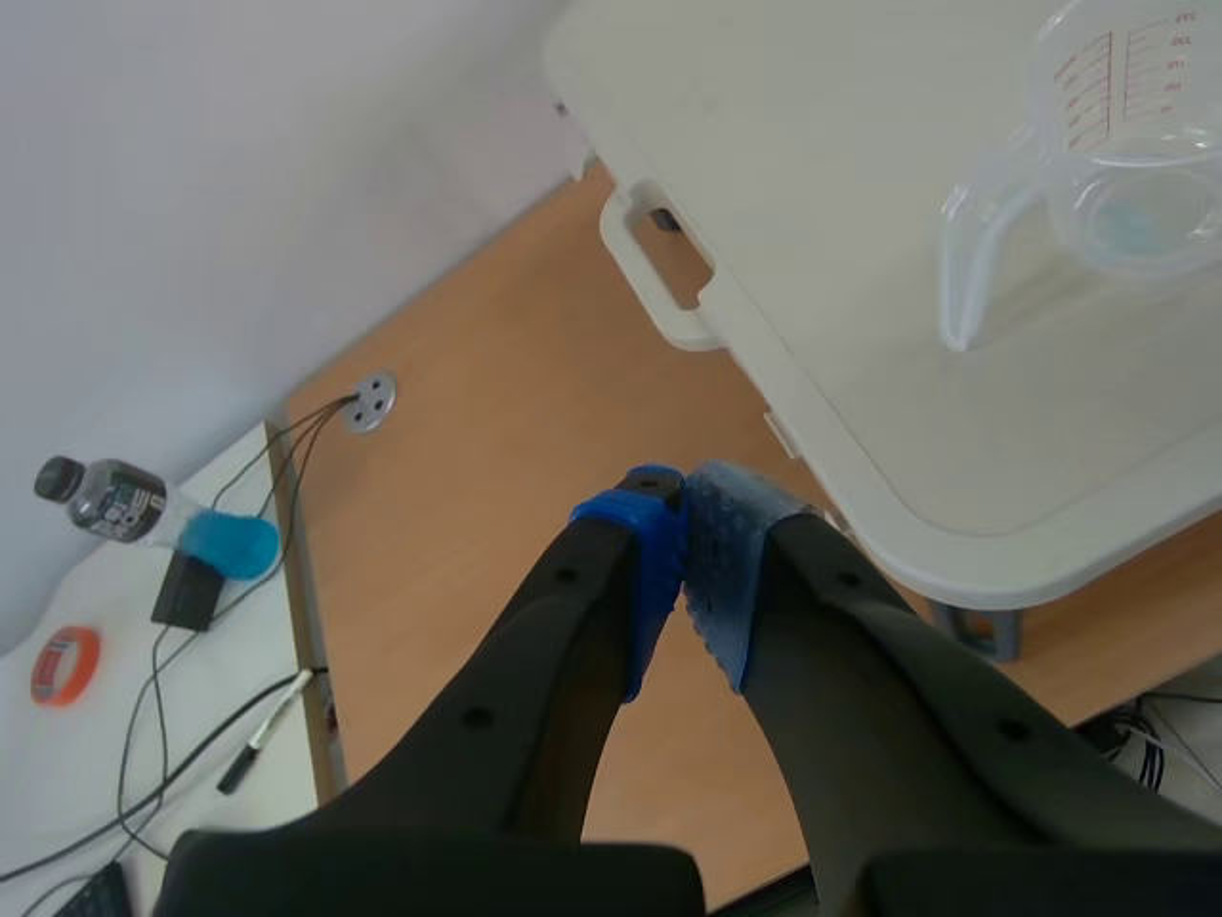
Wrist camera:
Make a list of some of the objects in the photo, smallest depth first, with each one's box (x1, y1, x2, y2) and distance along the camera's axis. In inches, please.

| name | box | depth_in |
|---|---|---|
| clear plastic measuring cup | [941, 0, 1222, 350] | 12.4 |
| white plastic tray | [546, 0, 1222, 609] | 16.0 |
| plastic bottle | [34, 457, 279, 581] | 25.8 |
| black power adapter | [151, 552, 225, 632] | 30.4 |
| orange tape roll | [31, 627, 101, 707] | 33.9 |

